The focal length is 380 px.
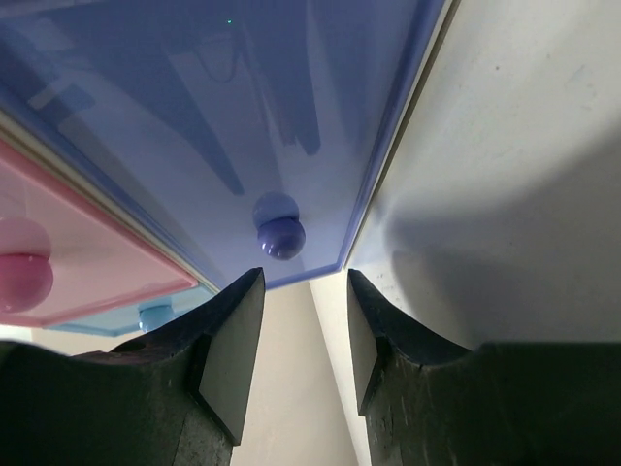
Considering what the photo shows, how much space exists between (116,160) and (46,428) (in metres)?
0.064

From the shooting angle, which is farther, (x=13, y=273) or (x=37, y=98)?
(x=13, y=273)

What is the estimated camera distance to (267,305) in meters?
0.761

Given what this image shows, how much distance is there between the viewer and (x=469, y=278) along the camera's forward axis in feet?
0.283

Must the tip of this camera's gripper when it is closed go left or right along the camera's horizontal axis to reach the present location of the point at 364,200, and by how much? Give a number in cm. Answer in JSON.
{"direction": "right", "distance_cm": 2.3}

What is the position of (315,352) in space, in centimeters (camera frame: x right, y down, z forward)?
(-0.6, 23.7, 73.5)

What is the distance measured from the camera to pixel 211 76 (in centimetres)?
7.3

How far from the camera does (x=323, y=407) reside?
2.322 feet

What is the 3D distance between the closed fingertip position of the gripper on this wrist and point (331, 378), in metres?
0.630

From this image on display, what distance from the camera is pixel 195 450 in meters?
0.077

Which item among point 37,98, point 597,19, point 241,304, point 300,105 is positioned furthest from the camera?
point 241,304

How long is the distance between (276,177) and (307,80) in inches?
1.52

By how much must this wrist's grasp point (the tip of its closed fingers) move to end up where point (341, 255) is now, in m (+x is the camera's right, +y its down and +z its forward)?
(0.018, -0.005, 0.063)

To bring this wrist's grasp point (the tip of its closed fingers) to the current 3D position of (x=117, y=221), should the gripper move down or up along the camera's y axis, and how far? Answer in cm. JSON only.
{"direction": "up", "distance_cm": 2.2}

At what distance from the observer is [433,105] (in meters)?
0.086

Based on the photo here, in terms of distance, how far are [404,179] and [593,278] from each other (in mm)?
68

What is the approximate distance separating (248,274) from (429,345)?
7.8 cm

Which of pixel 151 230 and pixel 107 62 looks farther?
pixel 151 230

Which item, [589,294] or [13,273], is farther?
[13,273]

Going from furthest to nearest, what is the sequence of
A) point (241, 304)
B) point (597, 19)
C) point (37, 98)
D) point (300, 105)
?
point (241, 304)
point (300, 105)
point (37, 98)
point (597, 19)

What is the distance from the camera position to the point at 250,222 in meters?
0.139

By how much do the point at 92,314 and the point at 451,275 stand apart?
0.169 meters

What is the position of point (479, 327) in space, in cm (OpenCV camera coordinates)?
(3.7, 2.2, 8.6)

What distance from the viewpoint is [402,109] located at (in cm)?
9.7

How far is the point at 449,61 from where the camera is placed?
7.6 cm

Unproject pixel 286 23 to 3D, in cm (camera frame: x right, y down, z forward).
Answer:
(-0.6, -3.6, 6.5)

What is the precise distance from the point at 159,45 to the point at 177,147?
1.14 inches
